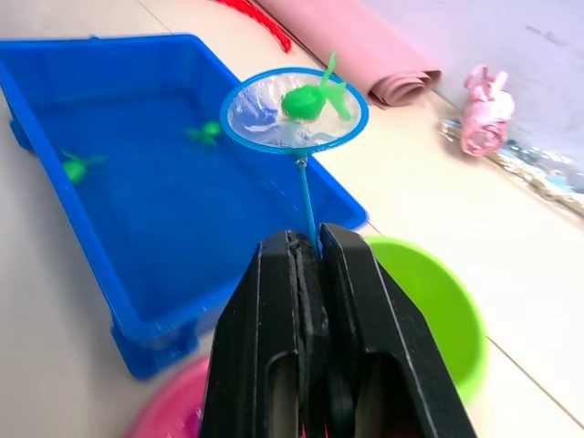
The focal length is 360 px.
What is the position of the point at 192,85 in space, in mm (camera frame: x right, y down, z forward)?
(-110, -144, 393)

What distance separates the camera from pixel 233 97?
18.3 centimetres

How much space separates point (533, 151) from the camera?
58.5cm

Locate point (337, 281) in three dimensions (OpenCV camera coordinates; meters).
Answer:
(0.009, 0.013, 0.069)

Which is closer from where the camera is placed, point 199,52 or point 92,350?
point 92,350

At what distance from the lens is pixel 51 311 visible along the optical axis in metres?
0.255

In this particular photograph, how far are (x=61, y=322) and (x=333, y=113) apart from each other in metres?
0.237

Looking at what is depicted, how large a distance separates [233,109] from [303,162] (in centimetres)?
4.5

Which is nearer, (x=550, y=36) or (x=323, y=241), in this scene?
(x=323, y=241)

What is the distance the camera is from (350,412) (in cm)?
6.2

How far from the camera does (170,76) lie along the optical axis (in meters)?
0.381

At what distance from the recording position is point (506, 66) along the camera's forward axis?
580 mm

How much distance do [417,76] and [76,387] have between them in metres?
0.603

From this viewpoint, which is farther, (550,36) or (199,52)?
(550,36)

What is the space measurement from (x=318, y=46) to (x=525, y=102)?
0.358 metres

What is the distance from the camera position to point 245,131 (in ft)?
0.566

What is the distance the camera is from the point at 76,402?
0.227 meters

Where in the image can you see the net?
[294, 110]

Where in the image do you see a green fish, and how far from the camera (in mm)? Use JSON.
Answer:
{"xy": [308, 99], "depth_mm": 175}
